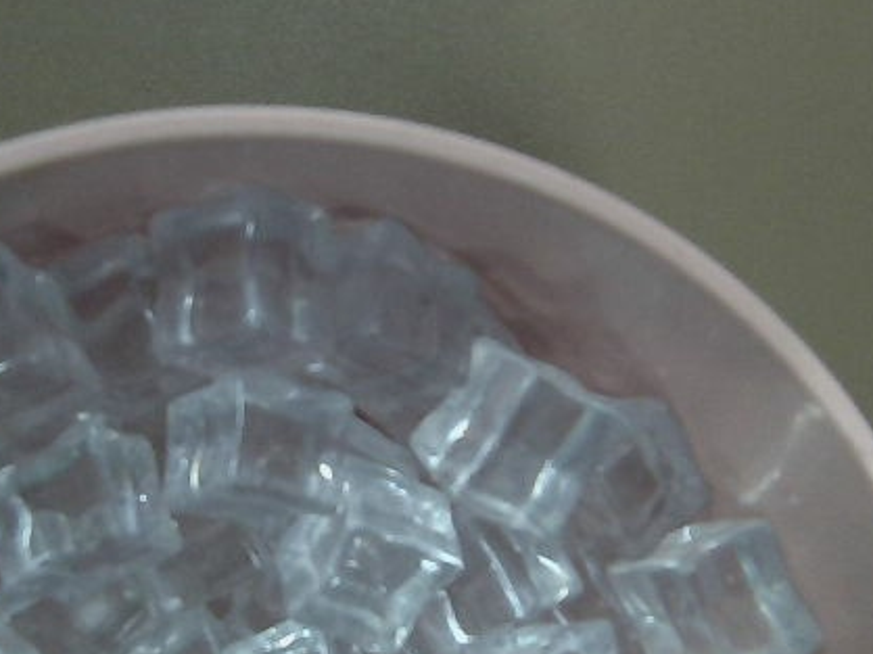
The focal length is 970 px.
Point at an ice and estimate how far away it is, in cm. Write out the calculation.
Position in the image: (717, 615)
Edge pixels: (647, 648), (789, 577)
Apparent size = sqrt((789 - 647)^2 + (648 - 577)^2) = 159 px
Real size ≈ 2.6 cm
Distance from the camera = focal length * real size / apparent size = 970 * 2.6 / 159 = 15.9 cm
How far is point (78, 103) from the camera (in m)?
0.208
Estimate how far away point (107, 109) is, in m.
0.208
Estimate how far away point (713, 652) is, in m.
0.163
